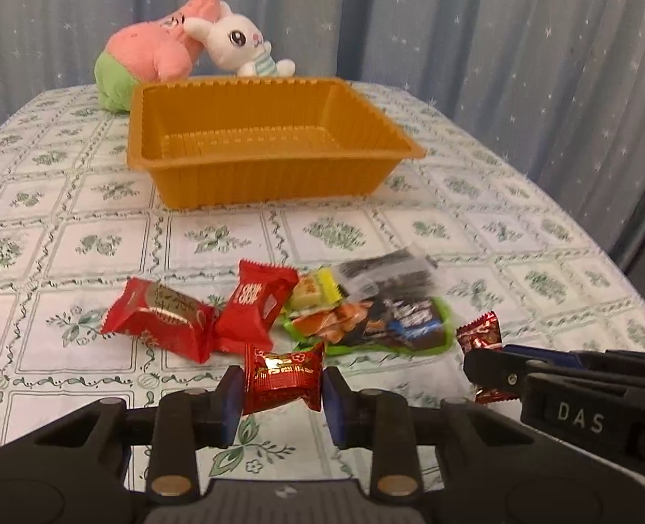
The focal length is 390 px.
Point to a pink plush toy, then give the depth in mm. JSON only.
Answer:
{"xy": [150, 52], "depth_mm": 436}

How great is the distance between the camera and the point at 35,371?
0.18 m

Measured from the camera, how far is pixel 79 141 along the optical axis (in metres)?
0.41

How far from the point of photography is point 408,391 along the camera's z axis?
0.23 m

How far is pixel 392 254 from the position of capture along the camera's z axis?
11.75 inches

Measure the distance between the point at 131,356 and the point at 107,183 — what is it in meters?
0.22

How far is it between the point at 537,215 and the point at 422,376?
1.088 feet

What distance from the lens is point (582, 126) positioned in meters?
0.94

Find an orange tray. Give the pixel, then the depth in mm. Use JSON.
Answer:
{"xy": [274, 161], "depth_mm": 315}

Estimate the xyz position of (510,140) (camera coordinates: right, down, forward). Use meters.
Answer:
(0.514, -0.330, 0.921)

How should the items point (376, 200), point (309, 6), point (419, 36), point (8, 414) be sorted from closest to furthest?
point (8, 414)
point (376, 200)
point (309, 6)
point (419, 36)

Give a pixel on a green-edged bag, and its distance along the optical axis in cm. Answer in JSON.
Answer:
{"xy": [378, 331], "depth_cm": 24.0}

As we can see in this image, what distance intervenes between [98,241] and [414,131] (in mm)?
487

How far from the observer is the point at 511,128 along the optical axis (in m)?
0.90

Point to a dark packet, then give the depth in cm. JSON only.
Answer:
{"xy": [386, 272], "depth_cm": 27.8}

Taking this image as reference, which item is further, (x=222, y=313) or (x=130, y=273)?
(x=130, y=273)

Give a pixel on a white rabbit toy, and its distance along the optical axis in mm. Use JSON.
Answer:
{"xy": [238, 42], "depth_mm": 501}

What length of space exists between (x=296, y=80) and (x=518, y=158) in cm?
74.6

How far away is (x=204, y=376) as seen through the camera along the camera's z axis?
0.698 ft

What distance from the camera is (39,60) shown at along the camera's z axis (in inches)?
27.74

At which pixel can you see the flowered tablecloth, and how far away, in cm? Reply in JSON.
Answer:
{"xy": [476, 223], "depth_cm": 40.3}

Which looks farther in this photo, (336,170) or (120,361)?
(336,170)

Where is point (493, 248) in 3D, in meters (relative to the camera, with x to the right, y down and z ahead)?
(0.177, -0.016, 0.371)
